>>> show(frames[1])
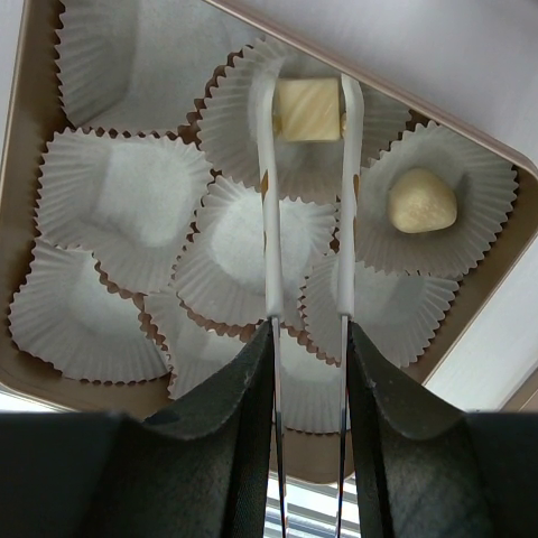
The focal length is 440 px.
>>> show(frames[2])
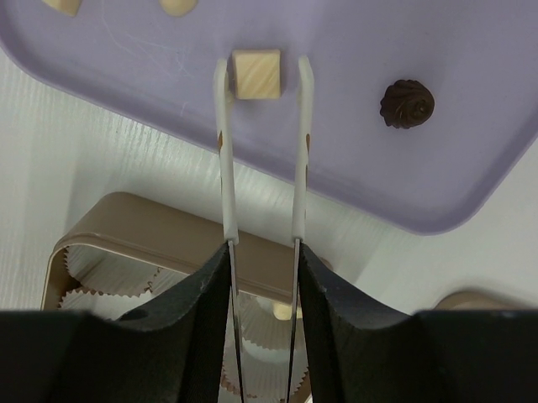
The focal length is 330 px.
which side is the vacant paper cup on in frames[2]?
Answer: left
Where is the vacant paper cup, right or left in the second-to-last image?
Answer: left
